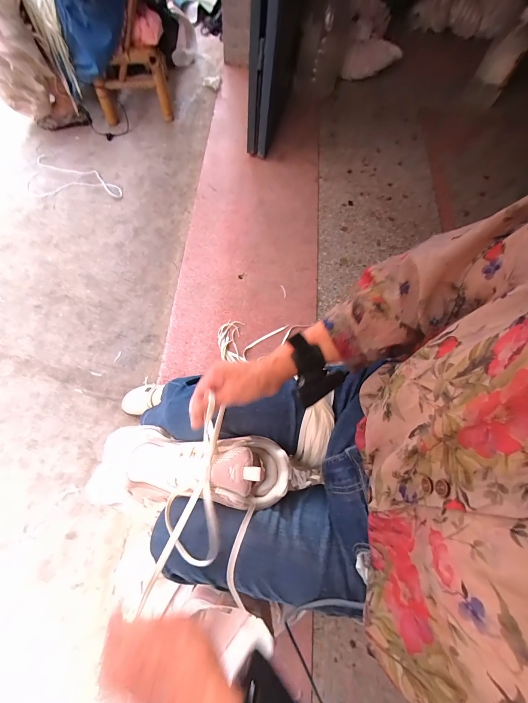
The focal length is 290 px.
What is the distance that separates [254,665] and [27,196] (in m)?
1.66

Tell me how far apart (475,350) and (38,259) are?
1362 mm

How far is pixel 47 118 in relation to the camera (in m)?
1.27

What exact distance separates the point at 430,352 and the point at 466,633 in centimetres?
17.6

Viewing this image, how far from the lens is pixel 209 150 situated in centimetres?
127.1

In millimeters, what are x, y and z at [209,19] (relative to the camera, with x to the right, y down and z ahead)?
(-324, -1969, 1694)

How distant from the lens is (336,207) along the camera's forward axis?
1227mm

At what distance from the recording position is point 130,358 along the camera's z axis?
3.066 ft

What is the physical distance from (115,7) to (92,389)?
129.6cm

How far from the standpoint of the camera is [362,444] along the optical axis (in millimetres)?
321

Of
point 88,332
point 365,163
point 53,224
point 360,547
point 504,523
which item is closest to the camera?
point 504,523

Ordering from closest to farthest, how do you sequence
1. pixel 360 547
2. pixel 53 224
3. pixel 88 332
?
1. pixel 360 547
2. pixel 88 332
3. pixel 53 224

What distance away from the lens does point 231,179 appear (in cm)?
121.7

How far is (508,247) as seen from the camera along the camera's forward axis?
219 mm

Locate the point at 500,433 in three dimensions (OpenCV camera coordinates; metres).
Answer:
(0.142, 0.049, 0.171)

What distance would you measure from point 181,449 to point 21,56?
153.9cm

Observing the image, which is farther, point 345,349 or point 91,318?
point 91,318

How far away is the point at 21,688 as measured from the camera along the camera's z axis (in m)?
0.67

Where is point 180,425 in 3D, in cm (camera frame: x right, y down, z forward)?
(-12.6, 11.2, 43.1)

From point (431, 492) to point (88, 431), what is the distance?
91.7cm

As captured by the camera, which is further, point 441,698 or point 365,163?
point 365,163

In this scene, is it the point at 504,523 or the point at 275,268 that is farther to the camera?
the point at 275,268

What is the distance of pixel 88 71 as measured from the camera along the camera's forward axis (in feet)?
3.73
